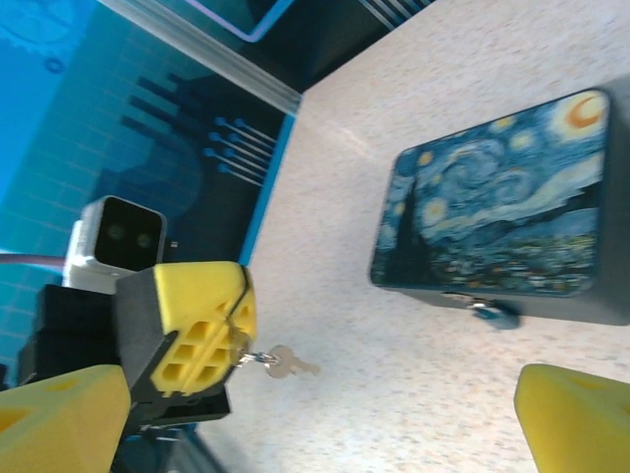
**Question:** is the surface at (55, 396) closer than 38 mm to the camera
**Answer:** No

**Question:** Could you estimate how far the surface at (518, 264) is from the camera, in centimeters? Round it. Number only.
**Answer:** 23

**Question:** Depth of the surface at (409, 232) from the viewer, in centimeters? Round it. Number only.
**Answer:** 31

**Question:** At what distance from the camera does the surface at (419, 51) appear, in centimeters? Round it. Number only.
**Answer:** 53

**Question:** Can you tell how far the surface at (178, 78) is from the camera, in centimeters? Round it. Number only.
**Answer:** 78

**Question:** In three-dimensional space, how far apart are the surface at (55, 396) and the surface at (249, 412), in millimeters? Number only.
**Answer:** 534

